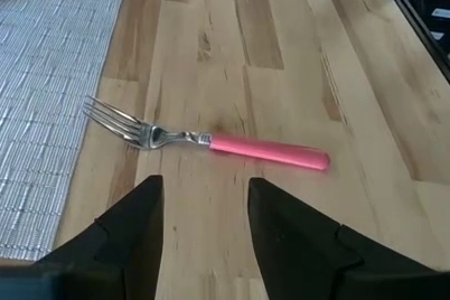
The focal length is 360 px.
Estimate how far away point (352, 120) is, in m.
0.33
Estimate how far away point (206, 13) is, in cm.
41.8
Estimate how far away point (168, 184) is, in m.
0.26
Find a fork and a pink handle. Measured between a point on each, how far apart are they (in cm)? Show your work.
Fork: at (146, 136), depth ≈ 28.8 cm
Pink handle: at (297, 156), depth ≈ 28.3 cm
Difference in the image plane ≈ 11.9 cm
Depth difference = 28.8 − 28.3 = 0.5 cm
Total distance = √(difference in the image plane² + depth difference²) = √(11.9² + 0.5²) = 11.9 cm
